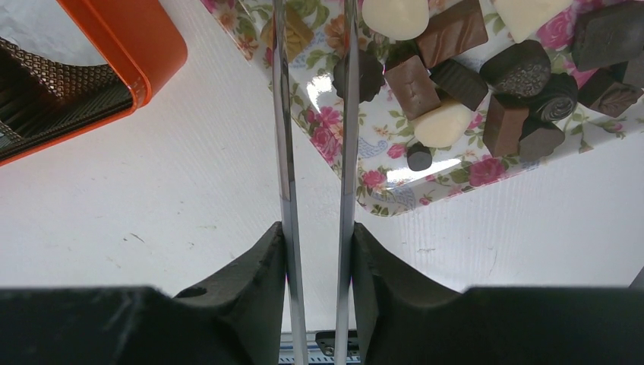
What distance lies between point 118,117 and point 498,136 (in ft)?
0.701

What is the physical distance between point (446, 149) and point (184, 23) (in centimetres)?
18.6

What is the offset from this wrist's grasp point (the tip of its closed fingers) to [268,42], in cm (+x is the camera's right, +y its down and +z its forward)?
(-2.9, -9.6, 3.1)

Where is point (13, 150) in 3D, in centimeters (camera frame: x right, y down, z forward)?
(-19.1, -2.1, 20.1)

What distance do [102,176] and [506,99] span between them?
12.32 inches

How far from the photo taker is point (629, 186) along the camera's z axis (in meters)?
0.248

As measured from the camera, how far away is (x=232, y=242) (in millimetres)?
332

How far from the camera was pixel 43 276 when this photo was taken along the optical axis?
408 millimetres

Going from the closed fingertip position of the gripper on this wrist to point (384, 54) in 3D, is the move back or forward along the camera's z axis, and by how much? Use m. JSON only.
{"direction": "forward", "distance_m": 0.039}

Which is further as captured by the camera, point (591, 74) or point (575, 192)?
point (575, 192)

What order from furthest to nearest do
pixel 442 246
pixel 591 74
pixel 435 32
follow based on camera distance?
1. pixel 442 246
2. pixel 591 74
3. pixel 435 32

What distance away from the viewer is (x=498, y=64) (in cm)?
18.3

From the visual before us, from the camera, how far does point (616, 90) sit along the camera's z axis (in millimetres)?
180

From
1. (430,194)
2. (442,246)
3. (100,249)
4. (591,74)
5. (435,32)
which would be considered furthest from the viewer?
(100,249)

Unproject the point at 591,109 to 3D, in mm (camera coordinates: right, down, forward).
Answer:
(158, -45, 190)

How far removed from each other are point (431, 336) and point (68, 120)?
0.223 metres

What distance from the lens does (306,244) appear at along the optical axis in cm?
32.5

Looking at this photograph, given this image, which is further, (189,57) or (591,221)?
(591,221)

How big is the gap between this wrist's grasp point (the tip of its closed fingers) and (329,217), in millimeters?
147

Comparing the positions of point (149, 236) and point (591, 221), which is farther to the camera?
point (149, 236)

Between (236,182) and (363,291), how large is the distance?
0.213 m

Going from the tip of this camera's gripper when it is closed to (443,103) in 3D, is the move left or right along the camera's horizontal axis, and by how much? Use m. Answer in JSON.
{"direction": "right", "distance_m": 0.072}

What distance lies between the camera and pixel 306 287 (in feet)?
1.264

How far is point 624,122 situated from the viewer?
200mm

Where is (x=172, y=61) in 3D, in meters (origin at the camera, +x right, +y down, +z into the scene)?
(-0.084, -0.069, 0.183)

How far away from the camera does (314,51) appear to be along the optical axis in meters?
0.192

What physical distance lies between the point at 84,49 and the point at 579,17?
278mm
